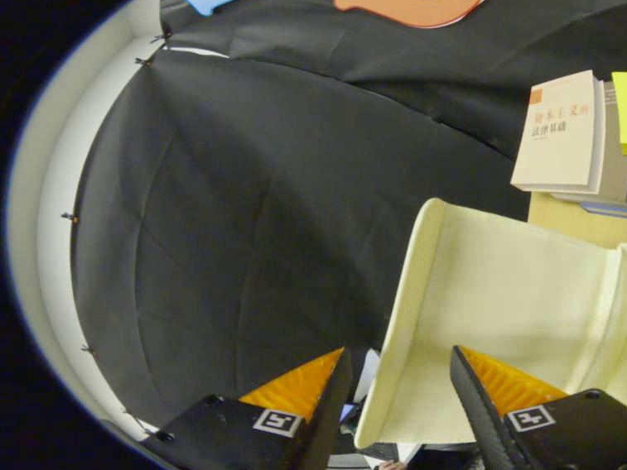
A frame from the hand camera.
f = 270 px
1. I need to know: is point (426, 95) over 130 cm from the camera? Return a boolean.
False
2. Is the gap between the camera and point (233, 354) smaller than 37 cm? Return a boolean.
False
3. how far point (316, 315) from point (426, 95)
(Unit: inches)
About 32.8 in
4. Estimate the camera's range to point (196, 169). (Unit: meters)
About 0.765 m
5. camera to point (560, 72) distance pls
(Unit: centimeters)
About 27.7 cm
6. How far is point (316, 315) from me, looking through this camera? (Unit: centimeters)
About 80.1 cm
